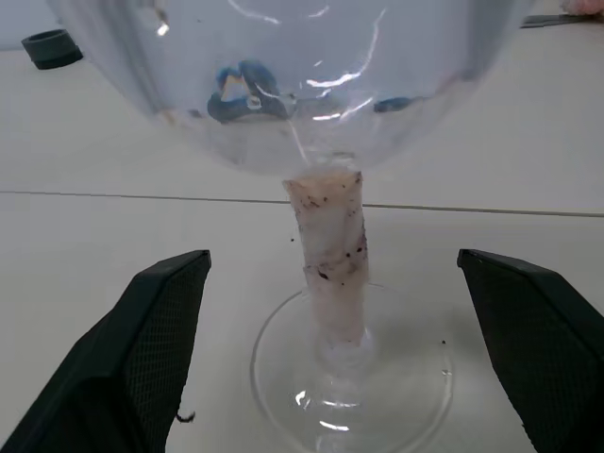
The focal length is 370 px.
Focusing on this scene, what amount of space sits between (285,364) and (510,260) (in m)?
0.09

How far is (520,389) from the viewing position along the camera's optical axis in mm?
75

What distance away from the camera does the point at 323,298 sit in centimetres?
10.7

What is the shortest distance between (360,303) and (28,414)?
0.08m

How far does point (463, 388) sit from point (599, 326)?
0.07m

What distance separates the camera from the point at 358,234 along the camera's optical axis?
0.10 metres

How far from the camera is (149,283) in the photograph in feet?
0.24

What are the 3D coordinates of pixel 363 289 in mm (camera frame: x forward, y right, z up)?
(110, 20, -19)

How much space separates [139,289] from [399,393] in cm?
9.5

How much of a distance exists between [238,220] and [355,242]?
0.11 m

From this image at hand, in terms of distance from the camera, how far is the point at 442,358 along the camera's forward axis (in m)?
0.13

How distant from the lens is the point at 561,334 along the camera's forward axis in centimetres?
6.3

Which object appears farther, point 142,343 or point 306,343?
point 306,343

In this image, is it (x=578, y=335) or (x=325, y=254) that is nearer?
(x=578, y=335)

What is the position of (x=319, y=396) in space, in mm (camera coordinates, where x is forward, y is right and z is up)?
(126, 8, -59)

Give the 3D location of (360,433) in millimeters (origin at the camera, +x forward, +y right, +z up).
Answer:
(117, 20, -66)

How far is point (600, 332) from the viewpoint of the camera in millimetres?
61

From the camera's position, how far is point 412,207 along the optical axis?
18.6cm

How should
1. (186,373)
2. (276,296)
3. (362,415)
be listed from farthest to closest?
(276,296)
(362,415)
(186,373)

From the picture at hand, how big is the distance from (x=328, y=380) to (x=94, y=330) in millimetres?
89

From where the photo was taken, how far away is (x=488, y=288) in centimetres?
8.8

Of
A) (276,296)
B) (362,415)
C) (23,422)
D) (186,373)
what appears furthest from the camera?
(276,296)

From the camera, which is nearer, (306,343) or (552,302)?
(552,302)
